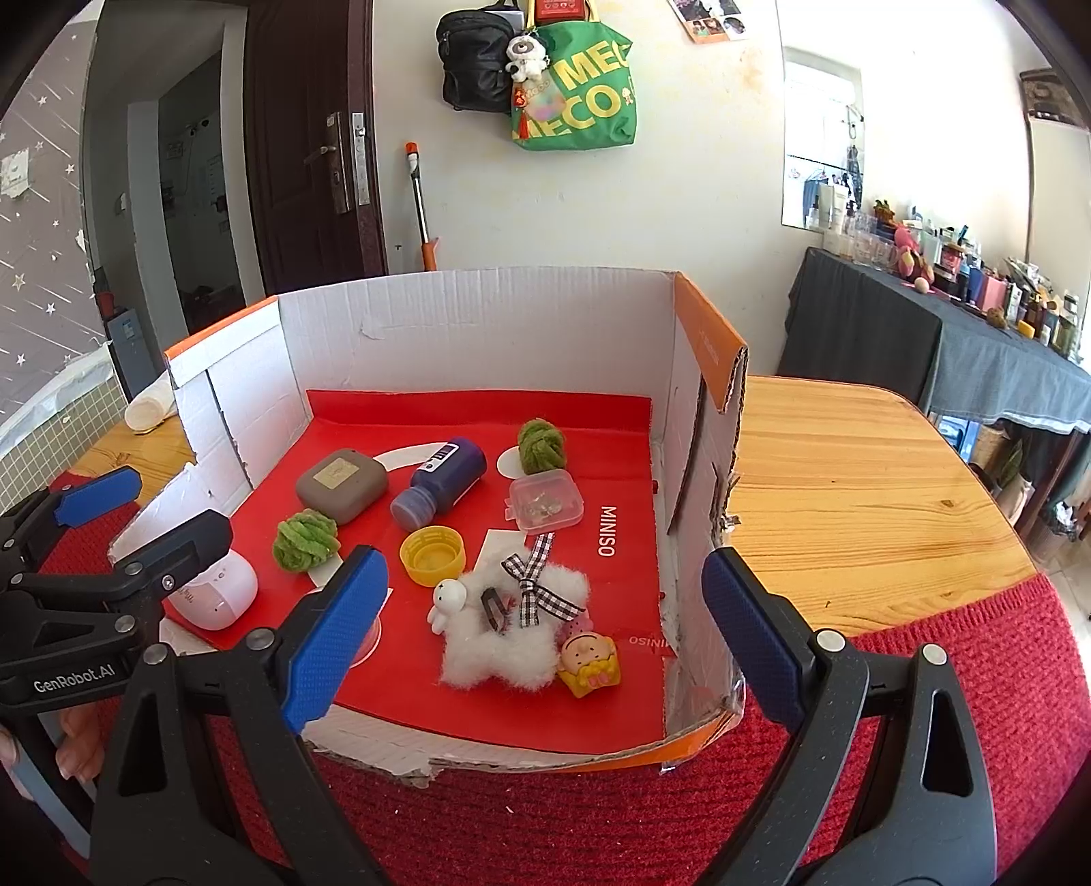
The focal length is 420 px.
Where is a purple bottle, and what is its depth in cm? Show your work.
Pixel: (441, 481)
Opposite edges: (419, 466), (455, 503)
Size in the image = √((455 - 419)² + (503 - 466)²) = 52 px
Physical size ≈ 2.7 cm
Distance = focal length · physical size / size in the image = 420 · 2.7 / 52 = 21.8 cm
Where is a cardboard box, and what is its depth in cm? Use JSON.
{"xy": [596, 330], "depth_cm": 23.9}
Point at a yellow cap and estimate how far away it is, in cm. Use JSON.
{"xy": [434, 555], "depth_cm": 18.6}
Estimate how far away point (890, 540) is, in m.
0.18
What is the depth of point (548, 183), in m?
1.06
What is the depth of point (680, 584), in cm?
16.5
